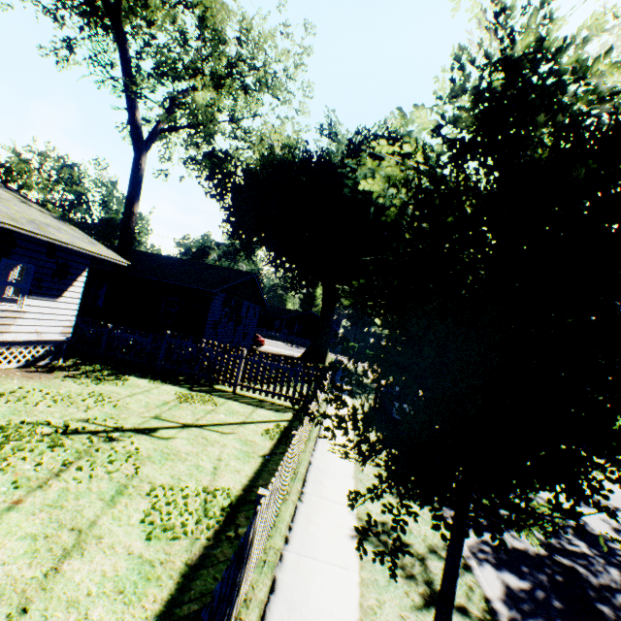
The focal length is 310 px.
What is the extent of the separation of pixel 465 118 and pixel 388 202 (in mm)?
22604

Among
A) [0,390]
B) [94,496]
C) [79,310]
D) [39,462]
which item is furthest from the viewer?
[79,310]

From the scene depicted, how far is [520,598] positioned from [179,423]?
832 centimetres

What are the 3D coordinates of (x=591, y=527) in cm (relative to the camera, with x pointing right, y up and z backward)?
(725, -560, -802)

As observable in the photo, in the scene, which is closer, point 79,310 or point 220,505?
point 220,505

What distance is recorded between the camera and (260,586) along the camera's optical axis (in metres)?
4.02

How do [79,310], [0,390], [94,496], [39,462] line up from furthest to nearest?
[79,310] > [0,390] > [39,462] > [94,496]

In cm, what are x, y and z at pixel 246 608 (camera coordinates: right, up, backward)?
(-75, -354, -369)

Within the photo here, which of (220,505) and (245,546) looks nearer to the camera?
(245,546)

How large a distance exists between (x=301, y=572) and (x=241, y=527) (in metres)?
1.31

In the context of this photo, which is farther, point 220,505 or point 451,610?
point 220,505

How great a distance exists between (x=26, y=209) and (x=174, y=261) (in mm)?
12001

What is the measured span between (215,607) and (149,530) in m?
2.87

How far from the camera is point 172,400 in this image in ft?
35.7

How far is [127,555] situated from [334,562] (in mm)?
2926

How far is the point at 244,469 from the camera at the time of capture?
7.16 meters

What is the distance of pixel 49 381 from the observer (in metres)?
10.1

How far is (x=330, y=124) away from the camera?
107 feet

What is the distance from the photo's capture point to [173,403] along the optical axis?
1062 cm

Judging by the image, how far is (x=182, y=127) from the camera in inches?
719

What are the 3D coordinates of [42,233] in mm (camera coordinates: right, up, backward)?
(-8121, 2335, -9398)

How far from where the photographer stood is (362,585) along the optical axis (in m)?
4.39

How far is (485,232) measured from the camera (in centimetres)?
325
